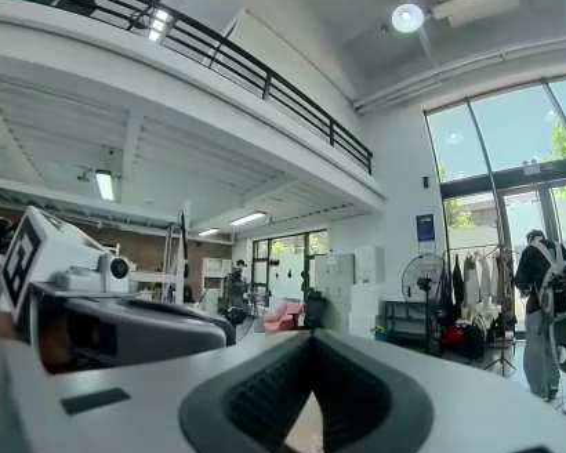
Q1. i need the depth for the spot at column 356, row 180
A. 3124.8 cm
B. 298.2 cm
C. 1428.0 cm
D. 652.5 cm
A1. B.

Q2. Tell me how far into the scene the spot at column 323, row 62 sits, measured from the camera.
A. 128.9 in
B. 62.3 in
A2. A.

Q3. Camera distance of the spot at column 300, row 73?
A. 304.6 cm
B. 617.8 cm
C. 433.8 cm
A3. A.

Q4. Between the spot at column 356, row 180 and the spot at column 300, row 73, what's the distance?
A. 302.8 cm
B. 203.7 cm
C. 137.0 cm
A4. B.

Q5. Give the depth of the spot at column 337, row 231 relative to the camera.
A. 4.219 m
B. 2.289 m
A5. A.

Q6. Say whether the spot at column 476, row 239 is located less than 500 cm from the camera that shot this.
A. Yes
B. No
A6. A.

